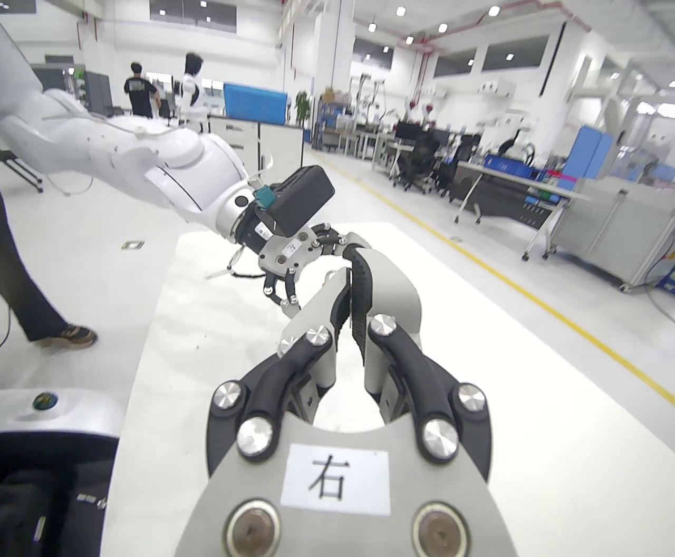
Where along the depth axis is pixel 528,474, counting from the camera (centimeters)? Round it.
23 cm, roughly.
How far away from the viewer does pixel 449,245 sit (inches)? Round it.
It's 106 in away.
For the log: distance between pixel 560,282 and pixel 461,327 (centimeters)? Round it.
About 251 cm.
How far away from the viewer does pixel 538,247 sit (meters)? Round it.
It's roughly 2.90 m from the lens.
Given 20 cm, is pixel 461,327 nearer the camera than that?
no
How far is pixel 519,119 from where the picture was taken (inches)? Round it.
About 140 in.
